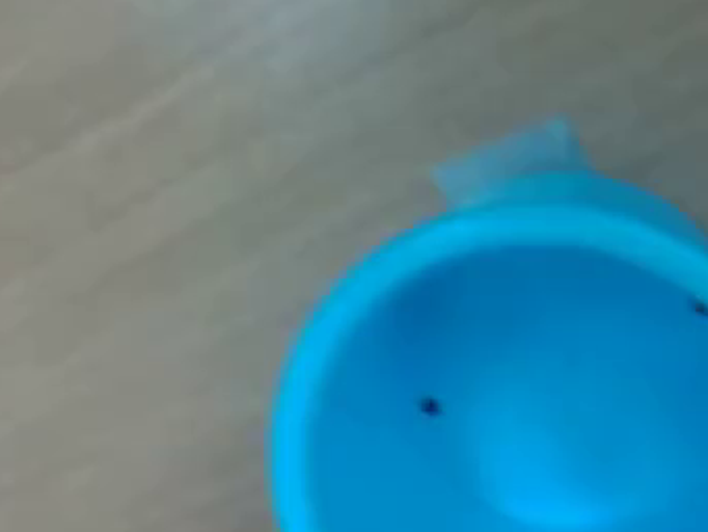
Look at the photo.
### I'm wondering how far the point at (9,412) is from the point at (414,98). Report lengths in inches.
5.2 inches.

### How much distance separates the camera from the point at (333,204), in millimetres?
294 millimetres.

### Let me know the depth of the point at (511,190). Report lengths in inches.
10.3 inches.

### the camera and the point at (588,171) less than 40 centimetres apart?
Yep.

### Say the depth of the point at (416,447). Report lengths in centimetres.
28.9 centimetres.

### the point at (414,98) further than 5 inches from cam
Yep.

